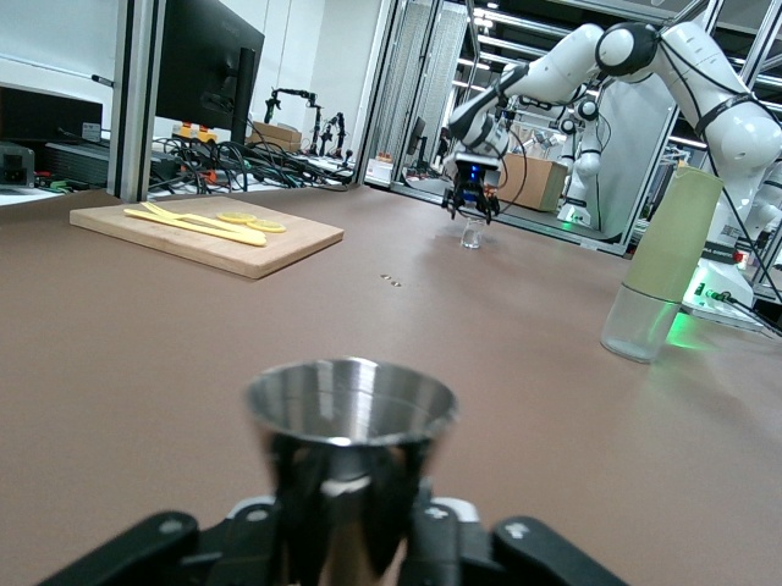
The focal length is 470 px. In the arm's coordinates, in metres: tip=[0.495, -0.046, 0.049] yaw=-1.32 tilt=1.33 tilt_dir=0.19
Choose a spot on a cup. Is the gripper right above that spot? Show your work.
Cup: at (351, 409)
Going straight down, the gripper lands: below the picture
Gap right in the picture ≈ -0.011 m
Gap up in the picture ≈ -0.015 m, ignoring height (the point only appears above the landing spot because of the viewpoint)
Picture right, in the arm's axes = (cos(yaw), sin(yaw)) = (cos(-1.32), sin(-1.32)) = (0.248, -0.969)
Picture up, in the arm's axes = (-sin(yaw), cos(yaw)) = (0.969, 0.248)
Move = gap right × picture right + gap up × picture up = -0.011 × (0.248, -0.969) + (-0.015) × (0.969, 0.248) = (-0.017, 0.007) m
Goal = tip + move = (0.495, -0.046) + (-0.017, 0.007) = (0.478, -0.039) m
Distance to move = √((-0.017)² + 0.007²) = 0.018 m
Lined up (within 0.02 m)? 0.018 < 0.02, so yes
